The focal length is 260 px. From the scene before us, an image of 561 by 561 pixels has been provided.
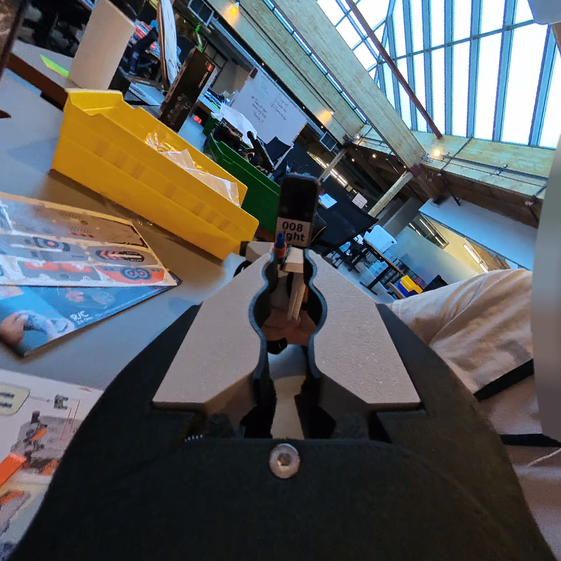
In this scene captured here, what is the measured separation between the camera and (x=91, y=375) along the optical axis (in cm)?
20.4

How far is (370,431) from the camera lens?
6.2cm

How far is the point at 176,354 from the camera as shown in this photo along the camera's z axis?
0.257 ft

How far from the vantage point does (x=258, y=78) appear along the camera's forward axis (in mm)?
3201

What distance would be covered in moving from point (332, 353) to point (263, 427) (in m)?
0.23

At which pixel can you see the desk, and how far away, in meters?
[19, 153], 0.343 meters

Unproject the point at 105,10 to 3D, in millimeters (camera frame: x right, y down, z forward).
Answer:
(-371, -579, 577)

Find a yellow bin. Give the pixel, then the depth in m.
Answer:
(141, 181), 0.387 m

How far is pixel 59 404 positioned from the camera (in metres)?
0.18

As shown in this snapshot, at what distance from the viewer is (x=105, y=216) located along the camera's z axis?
1.172 ft

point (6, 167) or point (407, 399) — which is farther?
point (6, 167)

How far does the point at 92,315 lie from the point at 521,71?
697.9 cm

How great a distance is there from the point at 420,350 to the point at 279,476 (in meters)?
0.05

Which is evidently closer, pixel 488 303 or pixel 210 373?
pixel 210 373

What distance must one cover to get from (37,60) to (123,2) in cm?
22.2

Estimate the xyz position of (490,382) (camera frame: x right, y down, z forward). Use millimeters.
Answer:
(264, 127, 318)

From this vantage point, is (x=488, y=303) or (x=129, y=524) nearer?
(x=129, y=524)

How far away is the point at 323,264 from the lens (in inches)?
4.62

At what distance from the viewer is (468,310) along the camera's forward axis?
0.38 meters

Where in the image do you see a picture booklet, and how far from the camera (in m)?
(63, 269), 0.254 m
